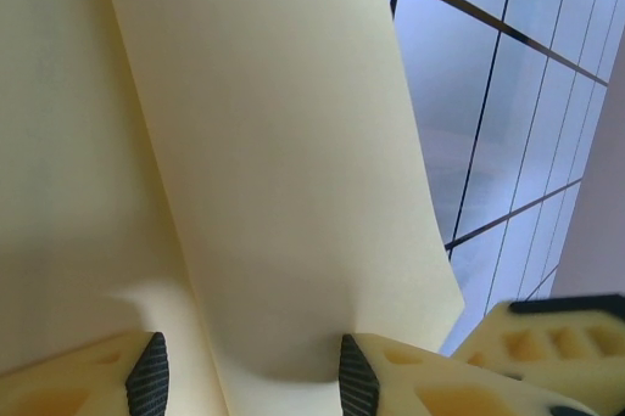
You point straight at the paper at pixel (261, 128) after moving zero centimetres right and four centimetres up.
The camera sees the paper at pixel (261, 128) at a depth of nine centimetres.
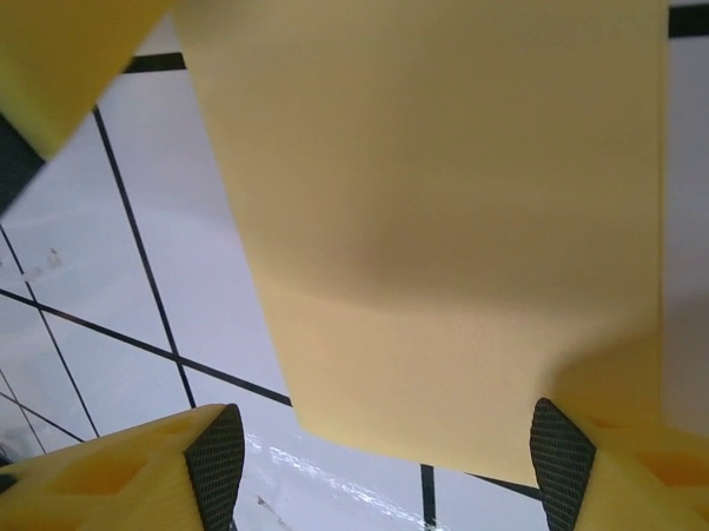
You point straight at the sheet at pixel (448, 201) after moving one centimetre right and four centimetres up.
The camera sees the sheet at a depth of nine centimetres.
